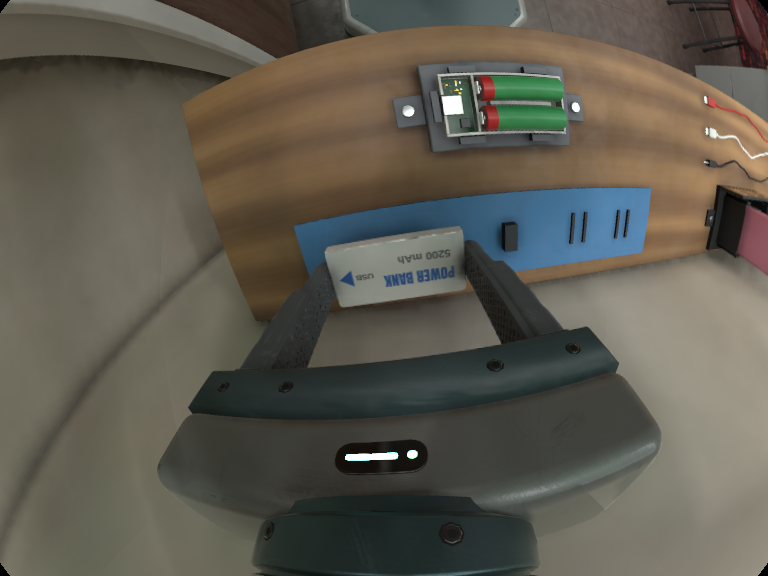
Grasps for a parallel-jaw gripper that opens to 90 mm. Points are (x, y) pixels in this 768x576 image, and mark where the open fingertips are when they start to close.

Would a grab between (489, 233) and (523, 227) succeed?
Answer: Yes

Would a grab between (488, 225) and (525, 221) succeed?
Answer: Yes

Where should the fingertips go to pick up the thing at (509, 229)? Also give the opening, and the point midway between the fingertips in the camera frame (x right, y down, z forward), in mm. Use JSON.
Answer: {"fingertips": [[488, 237], [525, 232]], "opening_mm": 35, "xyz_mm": [106, -46, 227]}

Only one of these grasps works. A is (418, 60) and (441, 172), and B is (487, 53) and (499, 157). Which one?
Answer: B

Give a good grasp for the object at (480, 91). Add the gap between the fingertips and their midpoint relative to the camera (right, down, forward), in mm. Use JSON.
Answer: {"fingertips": [[477, 50], [493, 161]], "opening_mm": 89, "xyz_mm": [76, -135, 171]}

